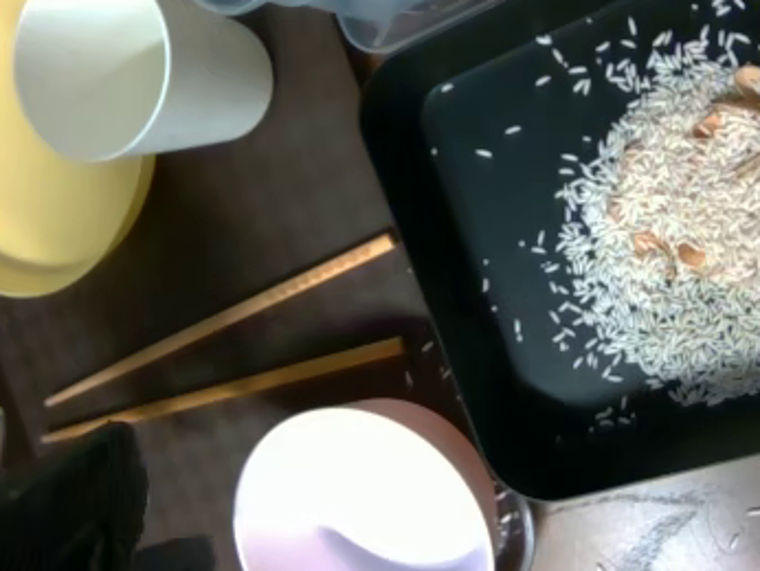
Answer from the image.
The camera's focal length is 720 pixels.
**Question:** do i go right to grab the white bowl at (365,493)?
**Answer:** no

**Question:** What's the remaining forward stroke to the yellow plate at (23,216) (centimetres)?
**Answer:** roughly 28.5 centimetres

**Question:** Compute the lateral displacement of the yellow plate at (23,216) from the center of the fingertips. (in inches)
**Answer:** left by 10.2 inches

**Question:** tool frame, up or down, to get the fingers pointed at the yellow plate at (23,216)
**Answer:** down

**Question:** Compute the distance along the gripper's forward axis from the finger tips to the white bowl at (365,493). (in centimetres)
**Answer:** roughly 18.4 centimetres

